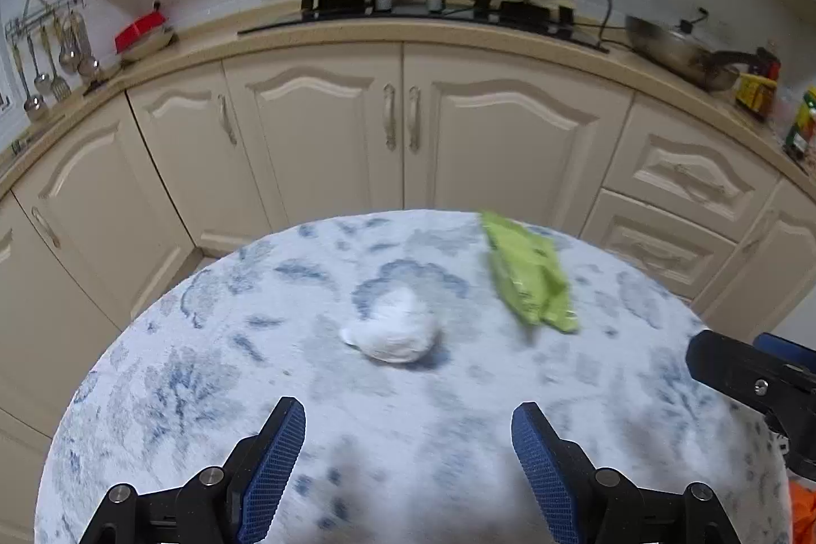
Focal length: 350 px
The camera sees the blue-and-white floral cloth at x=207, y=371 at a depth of 18.9 cm.
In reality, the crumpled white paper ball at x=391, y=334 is 4.3 cm wide.
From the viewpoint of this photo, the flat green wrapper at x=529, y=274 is 18.6 cm away.
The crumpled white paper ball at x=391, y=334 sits 17.6 cm from the camera.
